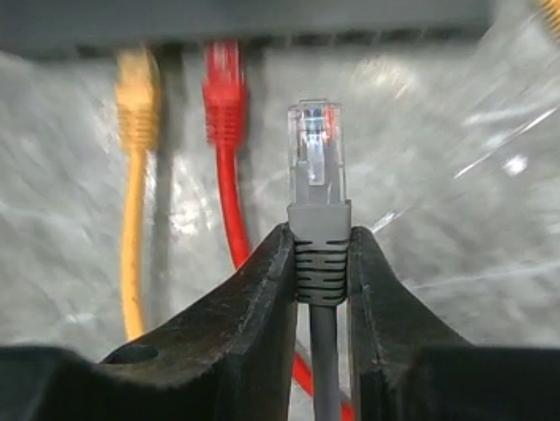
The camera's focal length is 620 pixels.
how far away is the spot at (138, 168) from the camera in this shot
Give it in meters. Approximately 0.209 m
nearer the camera? the spot at (280, 170) or the spot at (287, 311) The spot at (287, 311)
Say the depth of the spot at (401, 59). Give it in meters. Approximately 0.209 m
Checking: how far is the spot at (103, 219) from my camera right now in meters? Approximately 0.228 m
Judge whether the spot at (559, 149) lies more than 0.4 m away from the camera. Write 1 for yes and 0 for no. 0
Could you estimate how far the spot at (220, 144) is from the camera in meters? Approximately 0.206 m
Checking: how far is the spot at (287, 311) from the spot at (138, 168) in meters? Approximately 0.110 m
